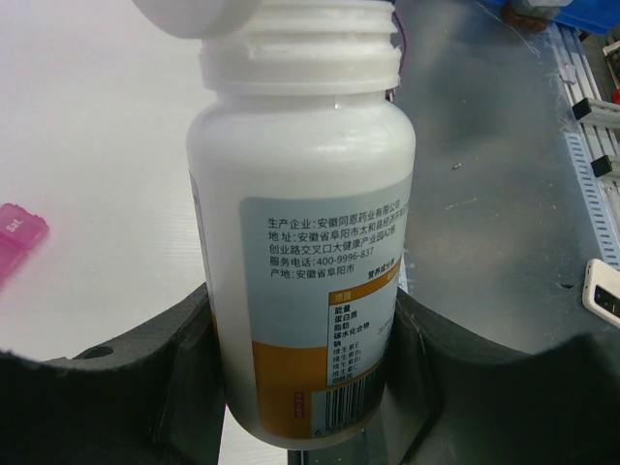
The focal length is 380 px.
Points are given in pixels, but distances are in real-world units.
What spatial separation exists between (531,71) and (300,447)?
0.774 meters

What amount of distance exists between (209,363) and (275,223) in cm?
5.5

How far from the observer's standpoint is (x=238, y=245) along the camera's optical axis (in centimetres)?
7.4

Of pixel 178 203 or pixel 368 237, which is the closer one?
pixel 368 237

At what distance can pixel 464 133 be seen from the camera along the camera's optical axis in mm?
561

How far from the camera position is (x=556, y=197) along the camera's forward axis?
575mm

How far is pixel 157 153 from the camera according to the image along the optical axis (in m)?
0.409

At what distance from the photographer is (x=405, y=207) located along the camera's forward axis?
85 mm

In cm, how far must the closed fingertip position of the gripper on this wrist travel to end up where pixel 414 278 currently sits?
32.6

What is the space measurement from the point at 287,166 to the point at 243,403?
66mm

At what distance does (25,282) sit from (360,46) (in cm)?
37.7

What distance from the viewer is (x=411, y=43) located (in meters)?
0.596

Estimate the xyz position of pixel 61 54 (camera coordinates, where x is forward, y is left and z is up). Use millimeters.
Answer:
(415, 275, 198)

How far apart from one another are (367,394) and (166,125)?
405 mm

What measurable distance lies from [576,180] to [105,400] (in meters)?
0.723

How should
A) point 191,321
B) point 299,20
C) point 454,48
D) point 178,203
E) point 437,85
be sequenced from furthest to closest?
point 454,48, point 437,85, point 178,203, point 191,321, point 299,20

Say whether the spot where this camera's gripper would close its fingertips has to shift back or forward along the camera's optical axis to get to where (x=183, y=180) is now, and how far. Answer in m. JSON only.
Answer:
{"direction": "forward", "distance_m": 0.259}

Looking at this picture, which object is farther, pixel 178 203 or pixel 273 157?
pixel 178 203

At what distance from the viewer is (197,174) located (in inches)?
2.97

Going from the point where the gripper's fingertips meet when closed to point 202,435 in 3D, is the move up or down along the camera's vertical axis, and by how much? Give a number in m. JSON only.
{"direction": "down", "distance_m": 0.034}

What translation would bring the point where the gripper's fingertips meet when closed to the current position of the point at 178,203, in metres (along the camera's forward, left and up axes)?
(0.248, 0.135, 0.050)

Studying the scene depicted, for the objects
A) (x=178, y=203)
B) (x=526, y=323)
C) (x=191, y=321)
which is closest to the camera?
(x=191, y=321)

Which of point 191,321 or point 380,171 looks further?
point 191,321

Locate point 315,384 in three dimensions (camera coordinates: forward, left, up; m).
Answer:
(0.088, -0.001, -0.035)

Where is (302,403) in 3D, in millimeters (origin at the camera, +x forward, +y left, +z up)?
(91, 2, -40)

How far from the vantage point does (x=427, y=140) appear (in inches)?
20.97

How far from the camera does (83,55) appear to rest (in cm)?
42.3
